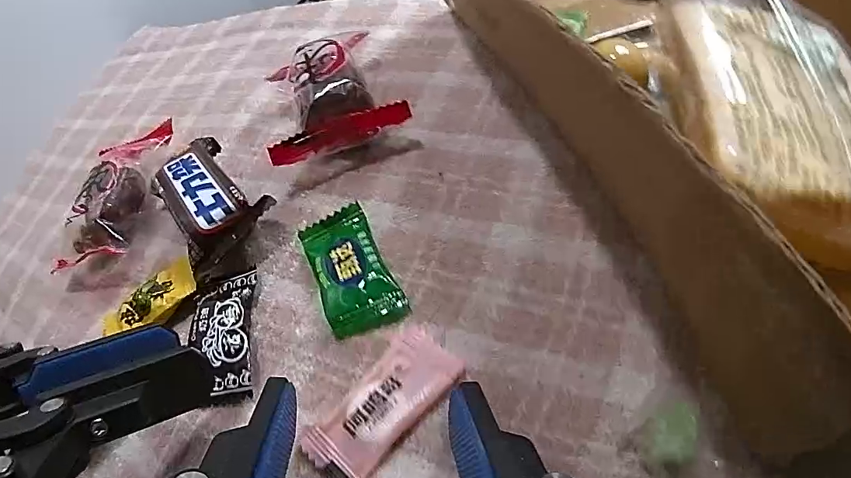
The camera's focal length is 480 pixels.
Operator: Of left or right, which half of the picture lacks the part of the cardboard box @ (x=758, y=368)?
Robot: Left
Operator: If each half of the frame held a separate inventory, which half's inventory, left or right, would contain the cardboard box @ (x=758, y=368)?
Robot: Right
